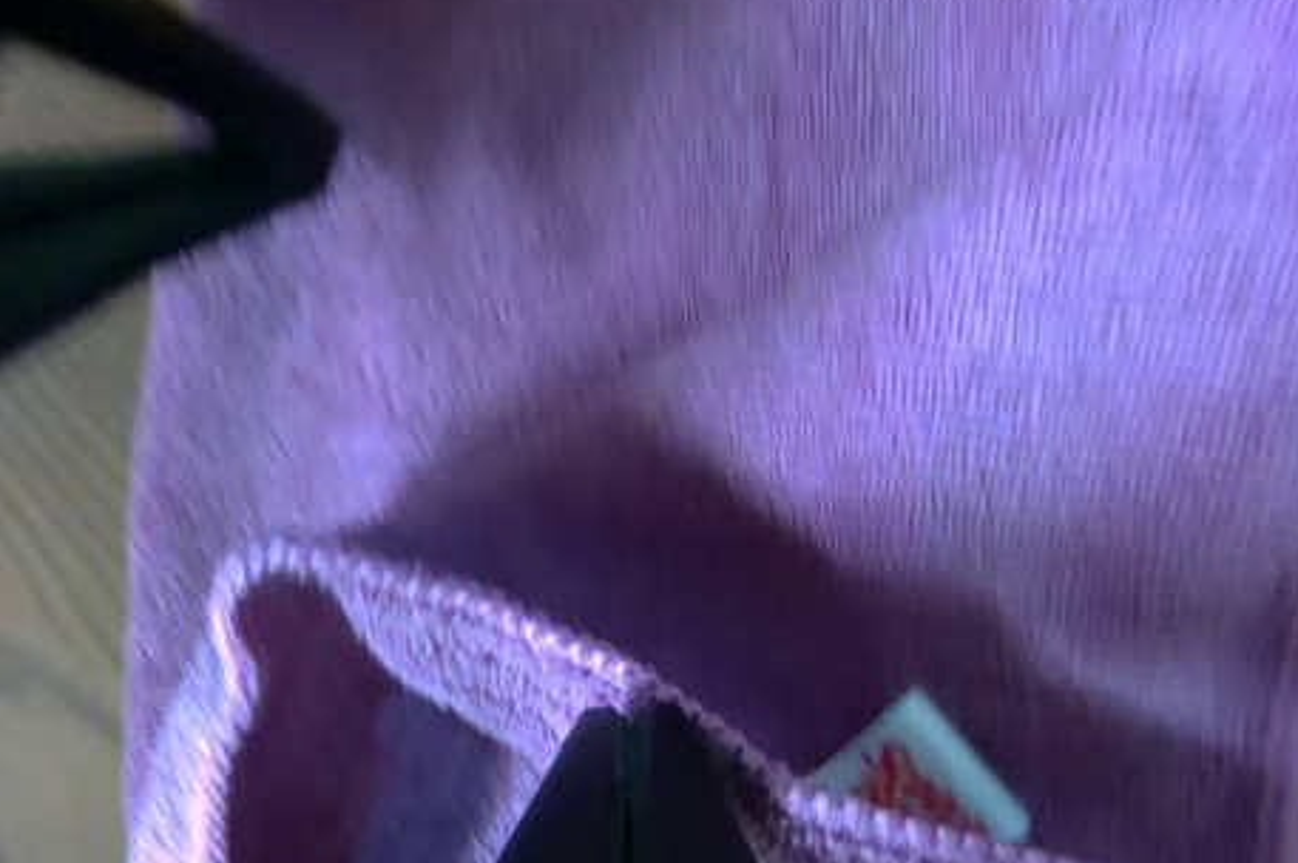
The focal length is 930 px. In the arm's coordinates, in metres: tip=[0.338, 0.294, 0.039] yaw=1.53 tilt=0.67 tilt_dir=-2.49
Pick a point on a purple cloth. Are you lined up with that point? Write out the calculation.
Purple cloth: pixel (881, 316)
Spot straight below the gripper: (762, 700)
Error right in the image ≈ 0.020 m
Error up in the image ≈ 0.053 m
Image right, in the arm's axes = (cos(yaw), sin(yaw)) = (cos(1.53), sin(1.53)) = (0.041, 0.999)
Image up, in the arm's axes = (-sin(yaw), cos(yaw)) = (-0.999, 0.041)
Move = error right · image right + error up · image up = 0.020 · (0.041, 0.999) + 0.053 · (-0.999, 0.041) = (-0.052, 0.022) m
New position = tip + move = (0.338, 0.294) + (-0.052, 0.022) = (0.286, 0.316) m
Distance to move = √((-0.052)² + 0.022²) = 0.056 m
Lined up (within 0.02 m)? 0.056 ≥ 0.02, so no
